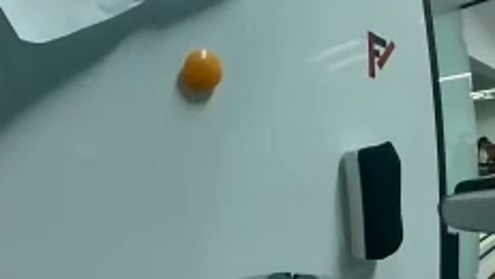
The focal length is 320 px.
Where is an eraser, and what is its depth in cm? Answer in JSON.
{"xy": [371, 200], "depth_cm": 30.0}
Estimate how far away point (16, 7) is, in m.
0.136
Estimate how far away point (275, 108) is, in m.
0.274
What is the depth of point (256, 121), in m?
0.261
